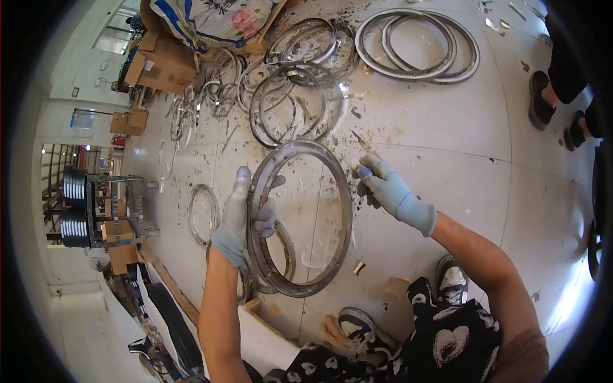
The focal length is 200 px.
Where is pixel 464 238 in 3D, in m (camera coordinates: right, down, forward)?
(0.235, 0.071, 0.222)

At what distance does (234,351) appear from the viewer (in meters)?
0.23

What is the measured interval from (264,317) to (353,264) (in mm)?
538

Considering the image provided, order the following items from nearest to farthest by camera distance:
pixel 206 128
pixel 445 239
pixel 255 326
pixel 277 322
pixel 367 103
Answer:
pixel 445 239, pixel 367 103, pixel 255 326, pixel 277 322, pixel 206 128

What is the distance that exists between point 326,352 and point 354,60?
0.94m

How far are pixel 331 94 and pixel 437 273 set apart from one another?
0.65 m

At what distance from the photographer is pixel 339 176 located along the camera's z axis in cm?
52.4

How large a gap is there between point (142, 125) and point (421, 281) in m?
3.22

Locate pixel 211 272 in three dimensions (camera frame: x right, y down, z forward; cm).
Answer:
(-15.5, 12.7, 26.6)

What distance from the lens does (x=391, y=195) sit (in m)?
0.28

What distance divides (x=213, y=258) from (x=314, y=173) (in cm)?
43.6

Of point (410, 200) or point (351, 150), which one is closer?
point (410, 200)

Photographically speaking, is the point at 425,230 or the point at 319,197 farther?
the point at 319,197

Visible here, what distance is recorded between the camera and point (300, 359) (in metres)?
0.39

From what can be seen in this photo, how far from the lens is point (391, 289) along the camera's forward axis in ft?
1.62

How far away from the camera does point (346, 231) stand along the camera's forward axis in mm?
542

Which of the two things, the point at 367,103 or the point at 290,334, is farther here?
the point at 290,334

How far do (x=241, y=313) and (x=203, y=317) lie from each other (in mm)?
546

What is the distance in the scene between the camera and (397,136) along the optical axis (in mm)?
508

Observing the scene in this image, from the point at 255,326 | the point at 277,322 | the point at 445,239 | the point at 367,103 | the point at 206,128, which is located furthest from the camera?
the point at 206,128

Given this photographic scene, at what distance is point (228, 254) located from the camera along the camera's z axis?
0.28 meters

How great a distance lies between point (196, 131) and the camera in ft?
3.46

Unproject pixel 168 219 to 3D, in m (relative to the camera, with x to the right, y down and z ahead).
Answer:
(-1.175, 0.227, 1.321)
